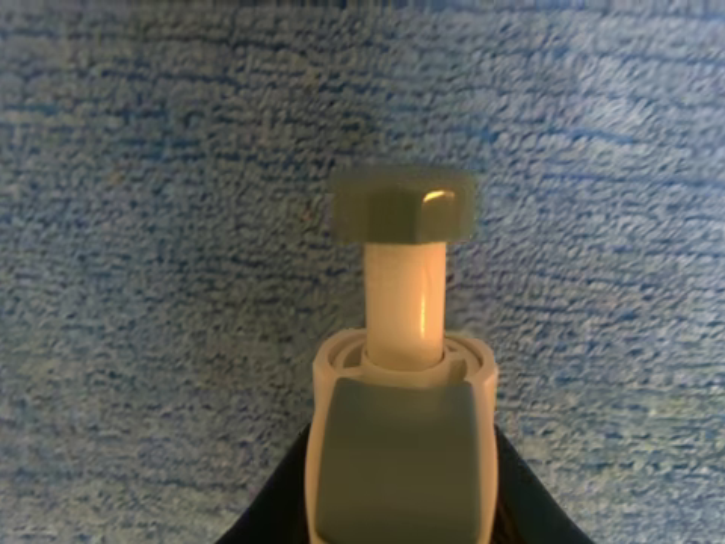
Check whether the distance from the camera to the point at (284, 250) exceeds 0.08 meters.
yes
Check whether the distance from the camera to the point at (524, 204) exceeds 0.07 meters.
yes
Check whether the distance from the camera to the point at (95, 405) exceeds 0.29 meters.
no
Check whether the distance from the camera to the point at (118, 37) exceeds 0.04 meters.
yes
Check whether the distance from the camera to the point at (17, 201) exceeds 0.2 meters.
no
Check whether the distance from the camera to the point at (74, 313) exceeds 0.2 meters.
no
